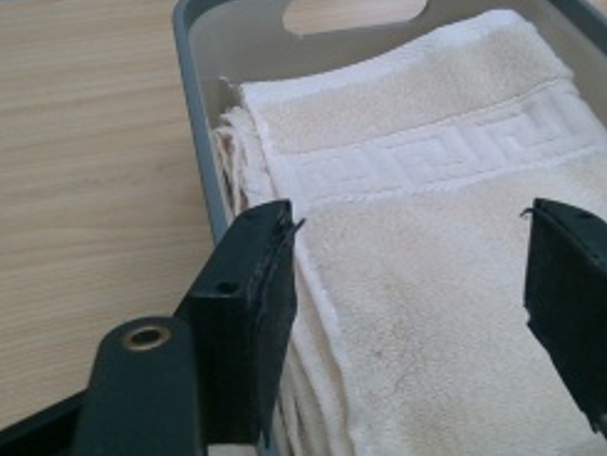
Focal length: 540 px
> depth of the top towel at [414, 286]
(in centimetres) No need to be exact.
18
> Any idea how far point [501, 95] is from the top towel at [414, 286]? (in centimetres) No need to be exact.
12
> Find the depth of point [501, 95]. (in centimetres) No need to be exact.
25
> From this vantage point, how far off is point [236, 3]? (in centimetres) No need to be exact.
27
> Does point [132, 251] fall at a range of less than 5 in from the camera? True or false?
false
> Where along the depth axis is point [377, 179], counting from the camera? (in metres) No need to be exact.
0.22
